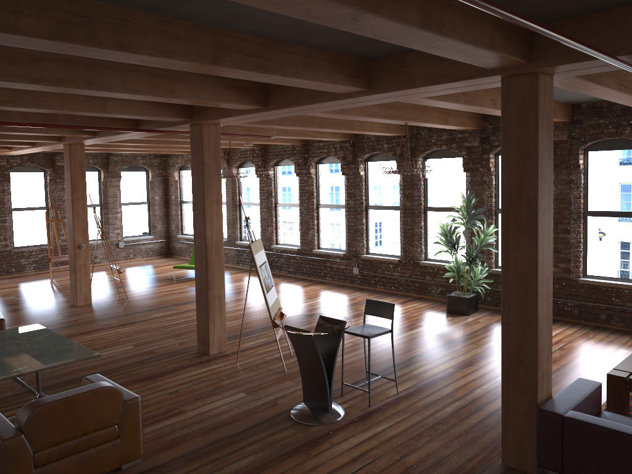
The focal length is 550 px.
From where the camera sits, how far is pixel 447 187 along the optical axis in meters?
10.3

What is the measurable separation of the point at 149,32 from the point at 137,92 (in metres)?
1.62

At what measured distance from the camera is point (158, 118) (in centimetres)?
676

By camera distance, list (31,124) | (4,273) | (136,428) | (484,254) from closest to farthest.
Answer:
(136,428), (31,124), (484,254), (4,273)

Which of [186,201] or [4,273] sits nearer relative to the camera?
[4,273]

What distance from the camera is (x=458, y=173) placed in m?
10.1

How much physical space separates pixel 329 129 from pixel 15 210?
9.66 metres

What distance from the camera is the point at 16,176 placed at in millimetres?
14186

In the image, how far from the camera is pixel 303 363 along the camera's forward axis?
5.43 metres

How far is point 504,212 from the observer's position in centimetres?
427

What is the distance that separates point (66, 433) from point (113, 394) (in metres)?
0.42

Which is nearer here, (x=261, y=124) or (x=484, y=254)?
(x=261, y=124)

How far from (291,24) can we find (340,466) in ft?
11.3

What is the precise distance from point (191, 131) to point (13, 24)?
4.44m

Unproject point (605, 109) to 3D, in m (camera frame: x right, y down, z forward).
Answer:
(4.27, -1.51, 8.06)

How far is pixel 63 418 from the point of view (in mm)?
4093

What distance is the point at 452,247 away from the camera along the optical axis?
30.0ft

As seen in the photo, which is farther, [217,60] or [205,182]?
[205,182]

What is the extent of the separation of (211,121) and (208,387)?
3.20 metres

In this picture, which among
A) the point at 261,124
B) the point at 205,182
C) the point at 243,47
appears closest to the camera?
the point at 243,47

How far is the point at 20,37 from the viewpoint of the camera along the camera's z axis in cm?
294

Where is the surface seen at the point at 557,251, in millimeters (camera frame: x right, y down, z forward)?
(3846, 635, 8724)

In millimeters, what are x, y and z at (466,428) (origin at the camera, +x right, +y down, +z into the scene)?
(1394, 2003, 5050)
